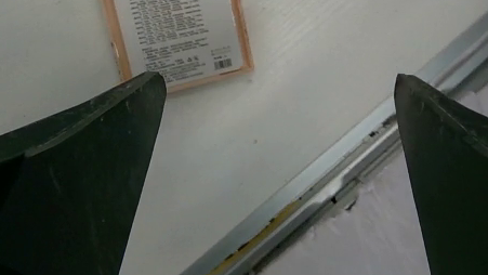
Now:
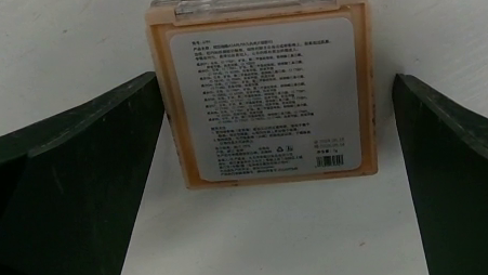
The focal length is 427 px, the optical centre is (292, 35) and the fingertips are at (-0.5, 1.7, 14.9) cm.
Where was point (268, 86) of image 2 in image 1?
[177, 14]
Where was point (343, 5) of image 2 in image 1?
out of view
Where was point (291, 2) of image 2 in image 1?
out of view
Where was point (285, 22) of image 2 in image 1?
out of view
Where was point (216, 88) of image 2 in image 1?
[144, 19]
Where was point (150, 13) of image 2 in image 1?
out of view
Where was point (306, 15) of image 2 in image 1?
out of view
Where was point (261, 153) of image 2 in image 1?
[177, 64]
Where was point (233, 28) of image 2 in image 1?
out of view
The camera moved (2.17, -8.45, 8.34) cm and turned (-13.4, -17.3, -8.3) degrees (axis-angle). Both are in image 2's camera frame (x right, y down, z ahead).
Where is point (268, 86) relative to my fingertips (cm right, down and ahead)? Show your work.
Match in image 1: (177, 14)
Lens distortion: small
Corrected for the turn = (177, 14) rotated by (13.4, 17.3, 8.3) degrees = (318, -95)
Shift in y = -95 - 86 = -181 px
Pixels from centre = -95 - 35 = -130 px
Depth = (focal length * move down - pixels from centre * move ahead) / shift = (427 * (-8.45) - (-130) * 8.34) / (-181) = (-3608.15 - (-1084.2)) / (-181) = -2523.95 / (-181) = 13.9 cm
Right of the camera = (x - centre x) * depth / focal length = (268 - 292) * 13.9 / 427 = -0.8 cm
Down from the camera = (y - centre y) * depth / focal length = (86 - 35) * 13.9 / 427 = 1.7 cm
Offset = (right, down, depth) - fingertips = (-0.8, 1.7, 13.9) - (-0.5, 1.7, 14.9) = (-0.3, 0.0, -1.0) cm
Between the fingers? yes
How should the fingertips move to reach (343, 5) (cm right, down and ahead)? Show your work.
Match in image 1: out of view, so can't triangulate
Depth by eye ≈ 13.0 cm
Right of the camera = (x - centre x) * depth / focal length = (343 - 292) * 13.0 / 427 = 1.6 cm
Down from the camera = (y - centre y) * depth / focal length = (5 - 35) * 13.0 / 427 = -0.9 cm
Offset = (right, down, depth) - fingertips = (1.6, -0.9, 13.0) - (-0.5, 1.7, 14.9) = (2.1, -2.6, -1.9) cm
Between the fingers? no
